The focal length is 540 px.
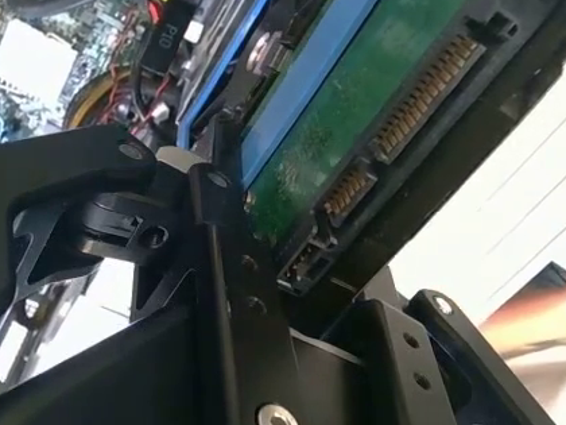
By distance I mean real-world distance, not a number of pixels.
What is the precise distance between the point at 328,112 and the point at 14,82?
297mm

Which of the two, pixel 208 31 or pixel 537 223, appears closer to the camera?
pixel 208 31

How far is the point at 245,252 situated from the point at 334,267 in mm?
24

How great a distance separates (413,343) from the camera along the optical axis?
0.331 ft

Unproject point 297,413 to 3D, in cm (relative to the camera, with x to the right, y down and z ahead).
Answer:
(0.2, 2.6, 7.0)

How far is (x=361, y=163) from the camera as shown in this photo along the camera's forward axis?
0.339ft

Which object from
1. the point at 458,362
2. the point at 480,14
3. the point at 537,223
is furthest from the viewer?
the point at 537,223

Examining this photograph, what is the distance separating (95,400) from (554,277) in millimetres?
571

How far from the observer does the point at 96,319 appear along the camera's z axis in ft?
0.883

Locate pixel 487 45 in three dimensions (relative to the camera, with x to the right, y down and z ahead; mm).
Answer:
(33, -27, 88)

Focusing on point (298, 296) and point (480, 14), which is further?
point (298, 296)

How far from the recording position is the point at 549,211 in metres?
0.452

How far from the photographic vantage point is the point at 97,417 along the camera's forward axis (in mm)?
63

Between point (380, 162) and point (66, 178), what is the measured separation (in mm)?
57

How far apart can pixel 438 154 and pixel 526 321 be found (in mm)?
544

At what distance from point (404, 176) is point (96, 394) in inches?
2.51

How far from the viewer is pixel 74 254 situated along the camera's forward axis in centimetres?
10.0

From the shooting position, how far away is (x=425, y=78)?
9.5 cm

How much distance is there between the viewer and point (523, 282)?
0.499m

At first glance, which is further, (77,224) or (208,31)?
(208,31)

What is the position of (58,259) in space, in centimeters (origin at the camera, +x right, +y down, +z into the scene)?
(-4.2, 0.9, 9.7)

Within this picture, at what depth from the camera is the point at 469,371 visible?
109mm

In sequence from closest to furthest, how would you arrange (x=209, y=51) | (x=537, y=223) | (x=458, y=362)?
(x=458, y=362) < (x=209, y=51) < (x=537, y=223)
